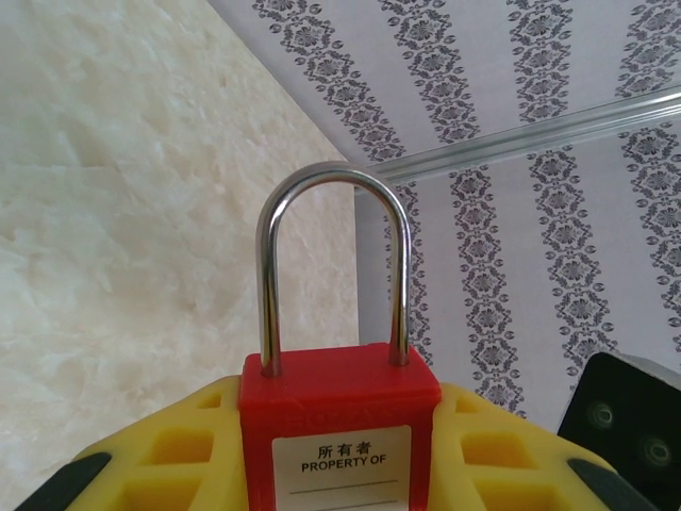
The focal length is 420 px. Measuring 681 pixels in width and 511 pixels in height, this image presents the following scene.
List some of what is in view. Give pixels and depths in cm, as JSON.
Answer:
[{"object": "silver shackle", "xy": [332, 176], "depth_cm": 7.6}, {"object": "red padlock", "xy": [338, 409], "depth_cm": 7.6}]

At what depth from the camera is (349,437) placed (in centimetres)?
7.8

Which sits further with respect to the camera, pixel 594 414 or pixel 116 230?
pixel 116 230

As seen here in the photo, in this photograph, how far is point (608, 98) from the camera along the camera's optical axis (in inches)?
25.36

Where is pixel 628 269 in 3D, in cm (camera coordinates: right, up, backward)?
(43.5, -1.6, -61.1)

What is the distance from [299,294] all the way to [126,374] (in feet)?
0.889

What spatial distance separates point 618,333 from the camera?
0.594 metres

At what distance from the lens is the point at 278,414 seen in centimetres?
7.5

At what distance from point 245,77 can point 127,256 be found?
0.296 meters

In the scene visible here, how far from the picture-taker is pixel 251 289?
0.455 meters

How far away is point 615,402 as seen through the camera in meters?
0.133

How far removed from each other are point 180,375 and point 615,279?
61.1 centimetres

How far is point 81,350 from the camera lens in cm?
27.6

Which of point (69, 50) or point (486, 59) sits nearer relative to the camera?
point (69, 50)

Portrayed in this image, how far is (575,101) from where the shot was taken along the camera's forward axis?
65.2cm

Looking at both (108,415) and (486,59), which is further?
(486,59)

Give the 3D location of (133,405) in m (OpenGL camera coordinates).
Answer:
(-0.146, -0.107, -0.304)

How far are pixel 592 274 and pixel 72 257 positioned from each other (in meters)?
0.668
